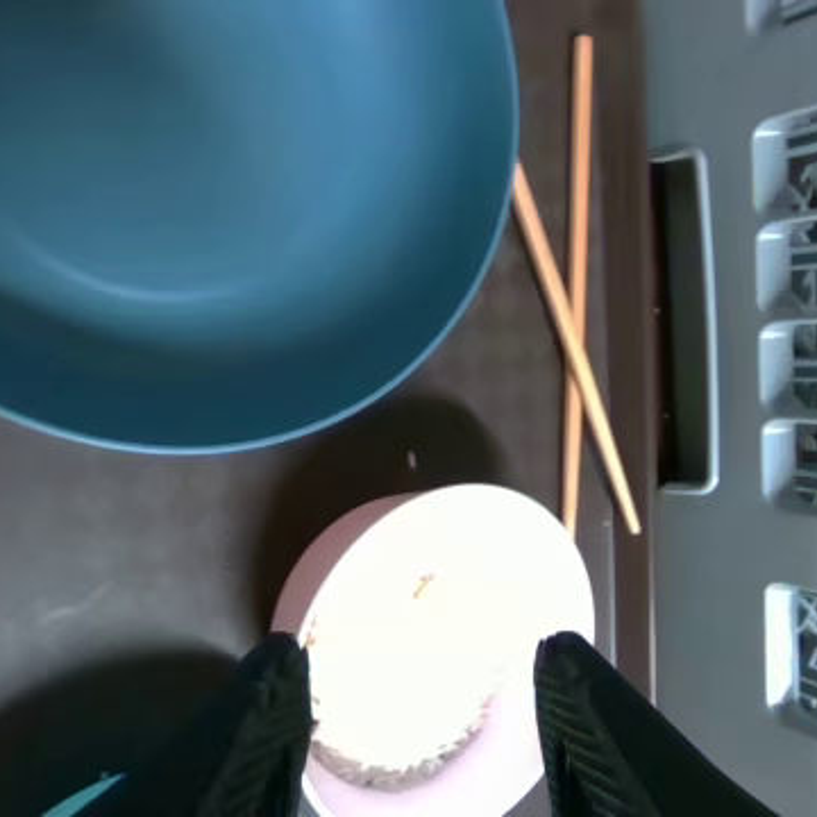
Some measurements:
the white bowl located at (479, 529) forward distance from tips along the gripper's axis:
150 mm
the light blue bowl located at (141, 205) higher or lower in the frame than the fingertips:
Higher
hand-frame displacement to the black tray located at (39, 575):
Left by 109 mm / down by 65 mm / forward by 100 mm
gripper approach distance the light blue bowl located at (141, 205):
155 mm
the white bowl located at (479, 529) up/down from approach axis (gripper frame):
Down by 84 mm
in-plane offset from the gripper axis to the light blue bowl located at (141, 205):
Left by 82 mm / up by 30 mm
